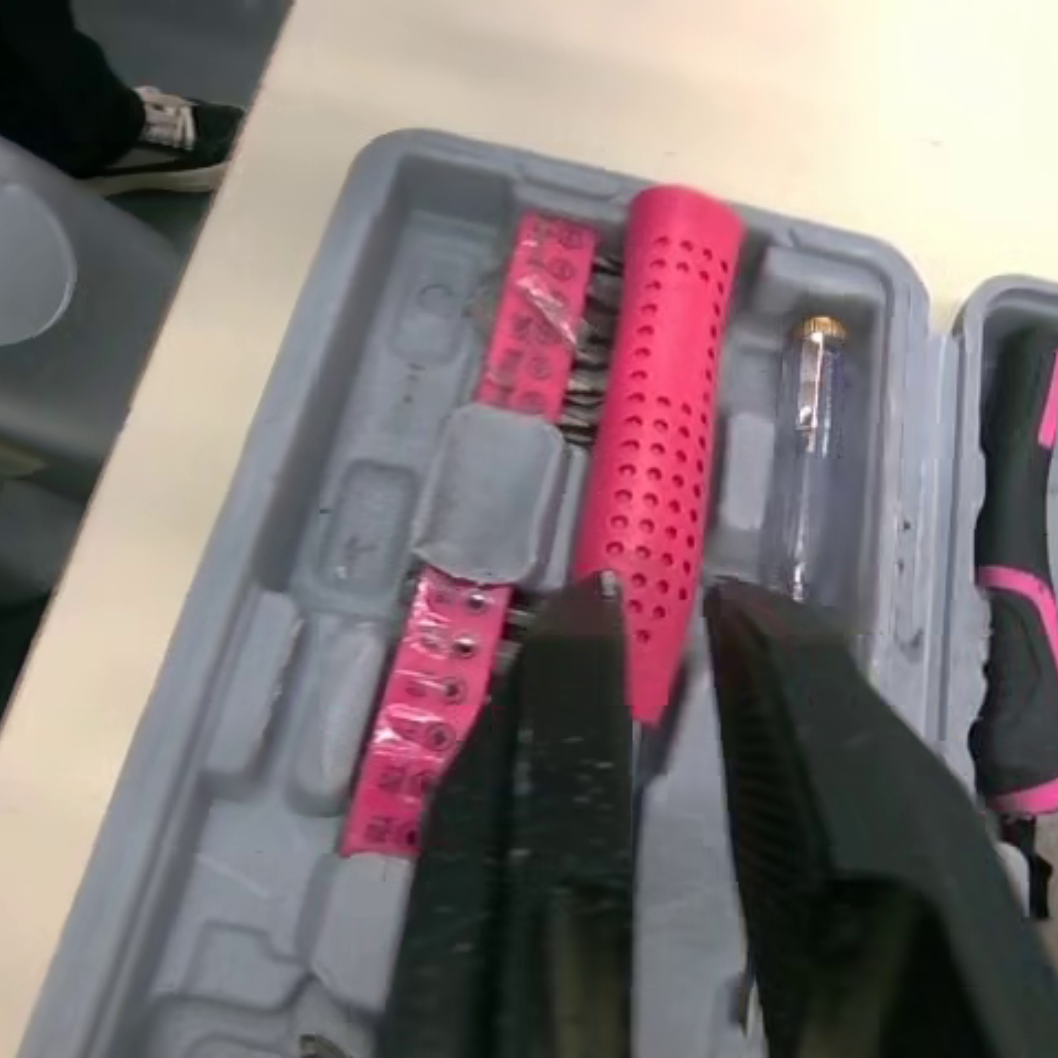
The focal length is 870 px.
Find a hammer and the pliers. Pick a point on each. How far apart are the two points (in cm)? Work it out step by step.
Hammer: pixel (653, 422), depth ≈ 15.5 cm
Pliers: pixel (1030, 673), depth ≈ 15.3 cm
Offset across the image ≈ 8.1 cm
Depth offset = 15.5 − 15.3 = 0.2 cm
Straight-line distance = √(offset across the image² + depth offset²) = √(8.1² + 0.2²) = 8.1 cm
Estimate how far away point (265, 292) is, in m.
0.175
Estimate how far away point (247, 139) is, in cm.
18.6
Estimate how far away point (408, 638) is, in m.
0.140
